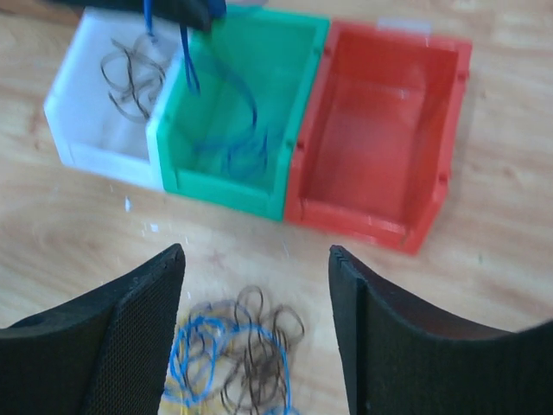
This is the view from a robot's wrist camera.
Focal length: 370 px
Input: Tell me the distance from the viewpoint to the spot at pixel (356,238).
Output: around 32.9 cm
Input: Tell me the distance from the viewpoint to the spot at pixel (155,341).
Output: around 10.5 cm
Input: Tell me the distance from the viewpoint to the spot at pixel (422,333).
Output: around 6.2 cm
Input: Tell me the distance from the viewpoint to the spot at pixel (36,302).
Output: around 38.7 cm
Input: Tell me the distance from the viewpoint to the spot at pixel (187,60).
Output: around 32.3 cm
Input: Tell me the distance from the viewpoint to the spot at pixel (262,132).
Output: around 39.5 cm
